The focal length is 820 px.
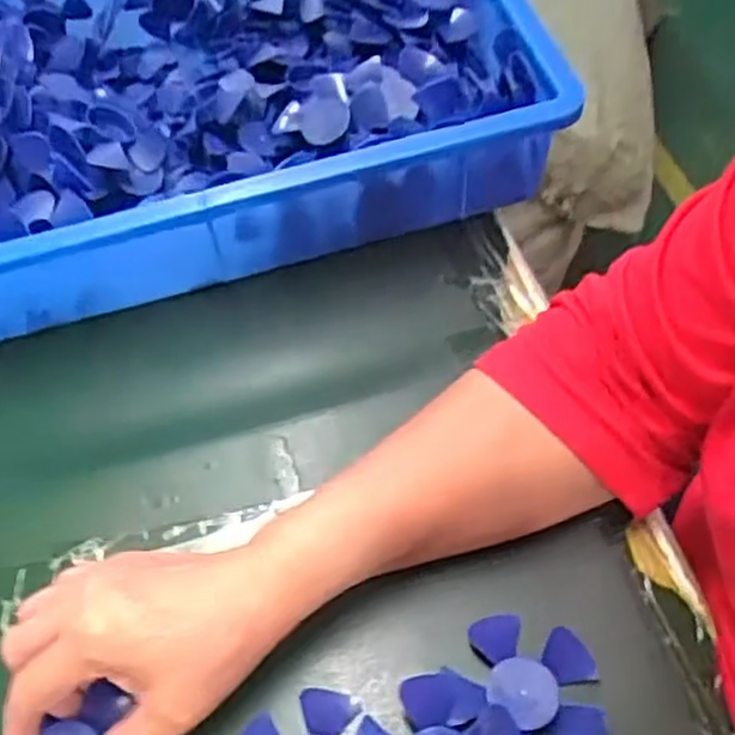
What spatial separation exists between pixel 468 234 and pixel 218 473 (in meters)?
0.208

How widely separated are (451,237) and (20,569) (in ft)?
1.012

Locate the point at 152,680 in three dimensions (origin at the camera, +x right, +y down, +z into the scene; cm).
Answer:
(-8.7, 12.6, 32.0)

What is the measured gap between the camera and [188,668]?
32.3 centimetres

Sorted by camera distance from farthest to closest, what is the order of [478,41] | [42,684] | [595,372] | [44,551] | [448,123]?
[478,41], [448,123], [44,551], [595,372], [42,684]

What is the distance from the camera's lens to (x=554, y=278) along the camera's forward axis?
3.363ft

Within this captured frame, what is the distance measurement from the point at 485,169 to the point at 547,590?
238 millimetres

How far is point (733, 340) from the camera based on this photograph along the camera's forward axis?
0.328m

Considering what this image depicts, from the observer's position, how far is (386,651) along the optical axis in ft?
1.239

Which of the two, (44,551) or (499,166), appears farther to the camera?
(499,166)

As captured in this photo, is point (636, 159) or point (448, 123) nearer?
point (448, 123)

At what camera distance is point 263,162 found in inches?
20.98

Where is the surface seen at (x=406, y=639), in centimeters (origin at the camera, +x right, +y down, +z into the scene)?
(1.8, 12.9, 38.0)

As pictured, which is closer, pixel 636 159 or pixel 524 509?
pixel 524 509

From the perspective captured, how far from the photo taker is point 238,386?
0.469 m

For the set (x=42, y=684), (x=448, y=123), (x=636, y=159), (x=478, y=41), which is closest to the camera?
(x=42, y=684)

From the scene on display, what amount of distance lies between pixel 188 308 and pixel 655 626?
31.6 centimetres

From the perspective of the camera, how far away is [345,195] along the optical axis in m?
0.468

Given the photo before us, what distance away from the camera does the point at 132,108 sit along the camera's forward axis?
0.552 meters

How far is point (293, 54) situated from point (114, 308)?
0.208m

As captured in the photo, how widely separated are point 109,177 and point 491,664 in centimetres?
36.2

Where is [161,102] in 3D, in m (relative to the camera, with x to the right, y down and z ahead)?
(-0.141, -0.180, 0.567)

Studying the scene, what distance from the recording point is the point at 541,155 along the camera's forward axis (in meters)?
0.495
